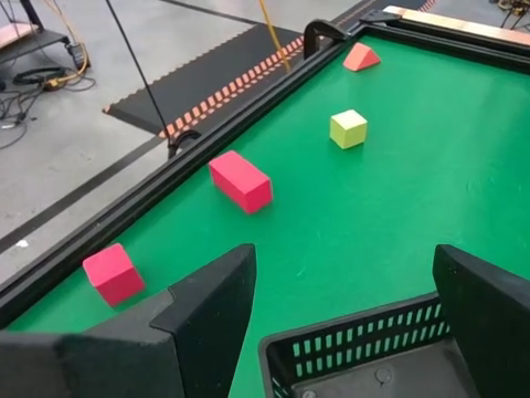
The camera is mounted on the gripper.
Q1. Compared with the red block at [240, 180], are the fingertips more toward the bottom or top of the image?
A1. The fingertips are nearer the bottom of the image than the red block at [240, 180].

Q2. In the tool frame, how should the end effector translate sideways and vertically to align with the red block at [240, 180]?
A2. The gripper should go 3.2 inches to the left and 1.6 inches down.

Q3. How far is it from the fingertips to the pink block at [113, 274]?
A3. I estimate 9.0 inches.

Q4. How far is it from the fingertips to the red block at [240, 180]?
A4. I estimate 9.7 inches.

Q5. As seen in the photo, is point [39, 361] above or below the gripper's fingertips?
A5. In the photo, point [39, 361] is below the gripper's fingertips.

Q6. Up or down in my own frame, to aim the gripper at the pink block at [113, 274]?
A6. It's down.

